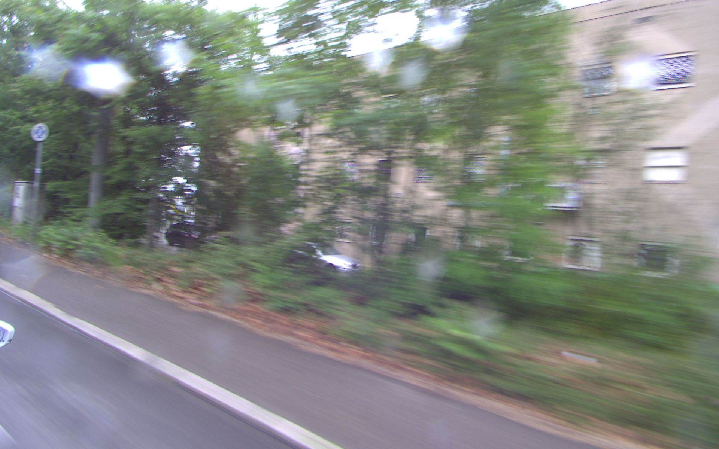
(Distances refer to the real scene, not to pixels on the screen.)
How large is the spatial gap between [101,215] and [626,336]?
10661mm

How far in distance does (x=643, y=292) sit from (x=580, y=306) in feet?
2.26

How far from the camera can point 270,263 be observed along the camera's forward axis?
6462mm

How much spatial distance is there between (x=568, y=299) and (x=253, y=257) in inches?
180

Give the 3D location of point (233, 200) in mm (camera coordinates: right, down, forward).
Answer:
(-2977, -760, 8614)

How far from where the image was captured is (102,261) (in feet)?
24.4

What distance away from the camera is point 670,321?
4052 millimetres

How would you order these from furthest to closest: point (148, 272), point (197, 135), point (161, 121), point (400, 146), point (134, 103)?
point (161, 121), point (134, 103), point (197, 135), point (148, 272), point (400, 146)

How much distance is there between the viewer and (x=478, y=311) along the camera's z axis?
5131 millimetres

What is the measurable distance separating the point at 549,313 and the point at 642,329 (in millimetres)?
1130

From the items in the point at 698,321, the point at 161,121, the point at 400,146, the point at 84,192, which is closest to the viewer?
the point at 698,321

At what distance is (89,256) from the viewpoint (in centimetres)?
768

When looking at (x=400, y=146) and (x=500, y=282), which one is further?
(x=400, y=146)

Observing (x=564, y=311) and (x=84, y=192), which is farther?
(x=84, y=192)

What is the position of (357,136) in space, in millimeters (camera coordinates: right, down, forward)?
(-40, -1156, 4523)

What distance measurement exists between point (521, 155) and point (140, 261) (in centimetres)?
704

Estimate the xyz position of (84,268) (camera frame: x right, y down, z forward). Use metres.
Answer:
(-5.68, 0.67, 7.59)

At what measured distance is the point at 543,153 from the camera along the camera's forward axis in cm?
469

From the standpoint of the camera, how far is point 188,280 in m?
6.39

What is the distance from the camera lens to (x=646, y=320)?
13.1 feet

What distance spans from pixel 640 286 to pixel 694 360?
141 cm

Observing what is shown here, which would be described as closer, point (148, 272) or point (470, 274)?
point (470, 274)

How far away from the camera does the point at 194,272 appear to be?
6.60 metres
